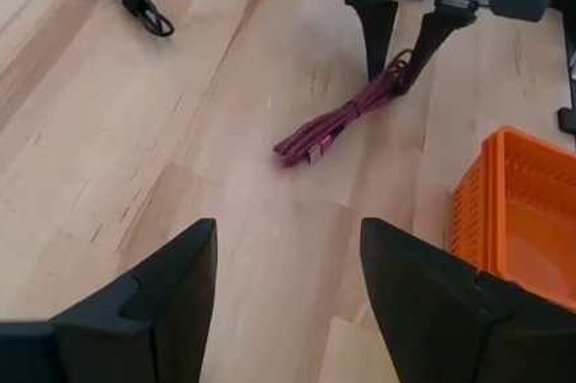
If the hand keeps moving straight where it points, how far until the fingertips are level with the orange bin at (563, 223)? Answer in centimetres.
approximately 20.0cm

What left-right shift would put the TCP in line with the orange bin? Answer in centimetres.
right 23.1cm

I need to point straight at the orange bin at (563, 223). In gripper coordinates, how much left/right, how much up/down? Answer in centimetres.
right 23.1cm / down 10.0cm

